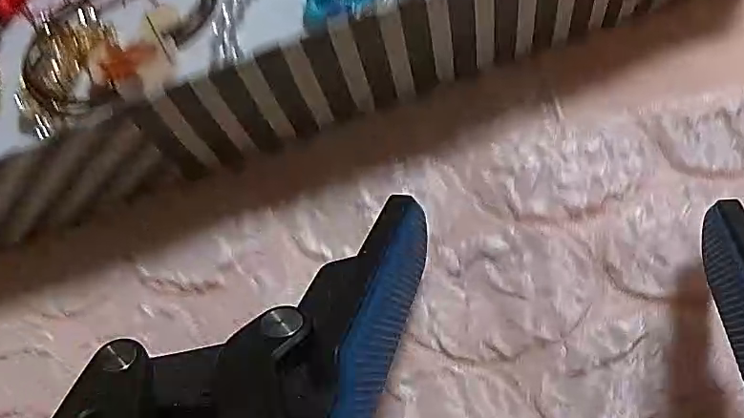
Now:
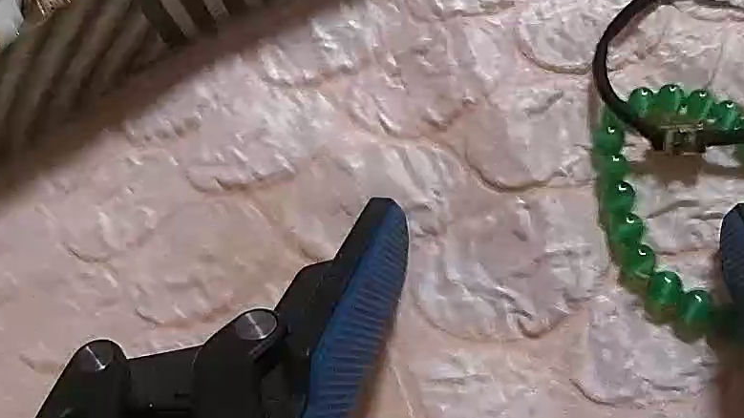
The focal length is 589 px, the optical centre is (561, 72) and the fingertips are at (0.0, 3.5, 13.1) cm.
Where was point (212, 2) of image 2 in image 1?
[238, 137]
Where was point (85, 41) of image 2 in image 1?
[90, 167]
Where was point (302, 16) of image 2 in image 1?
[347, 170]
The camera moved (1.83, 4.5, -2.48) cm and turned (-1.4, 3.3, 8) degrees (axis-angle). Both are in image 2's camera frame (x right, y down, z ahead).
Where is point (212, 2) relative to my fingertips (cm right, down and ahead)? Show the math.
In image 1: (238, 137)
Lens distortion: too large to triangulate
Depth ≈ 14.9 cm
Right of the camera ≈ -10.1 cm
Down from the camera ≈ -2.0 cm
Offset = (right, down, depth) - fingertips = (-10.1, -2.0, 14.9) - (0.0, 3.5, 13.1) = (-10.1, -5.5, 1.8) cm
Between the fingers? no
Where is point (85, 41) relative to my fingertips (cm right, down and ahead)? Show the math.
In image 1: (90, 167)
Lens distortion: too large to triangulate
Depth ≈ 12.4 cm
Right of the camera ≈ -13.2 cm
Down from the camera ≈ -0.8 cm
Offset = (right, down, depth) - fingertips = (-13.2, -0.8, 12.4) - (0.0, 3.5, 13.1) = (-13.2, -4.3, -0.7) cm
Between the fingers? no
